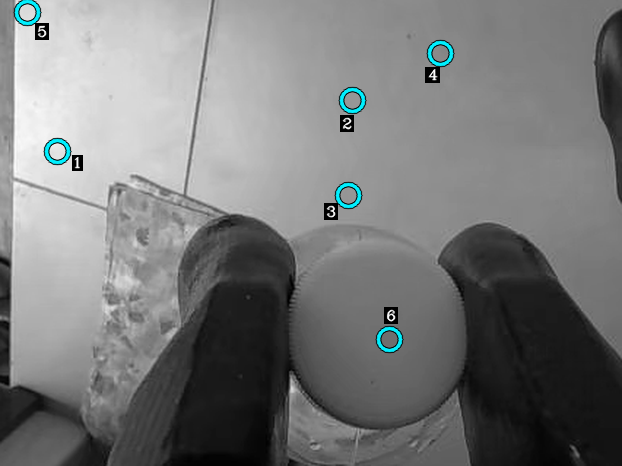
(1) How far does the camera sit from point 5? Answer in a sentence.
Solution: From where the picture was taken, point 5 is about 68cm away.
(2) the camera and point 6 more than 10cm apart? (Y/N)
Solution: N.
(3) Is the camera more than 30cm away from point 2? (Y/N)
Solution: Y.
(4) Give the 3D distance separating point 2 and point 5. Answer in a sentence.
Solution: Point 2 and point 5 are 39cm apart.
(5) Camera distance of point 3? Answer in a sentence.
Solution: Point 3 is at a depth of 65cm.
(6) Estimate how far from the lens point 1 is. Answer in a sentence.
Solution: Point 1 sits 74cm from the camera.
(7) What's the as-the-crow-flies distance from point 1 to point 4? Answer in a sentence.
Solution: The real-world distance between point 1 and point 4 is approximately 47cm.
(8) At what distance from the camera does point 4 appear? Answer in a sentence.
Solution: From the lens, point 4 is about 57cm away.
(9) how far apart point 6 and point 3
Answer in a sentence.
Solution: The segment joining point 6 and point 3 has a length of 57cm.
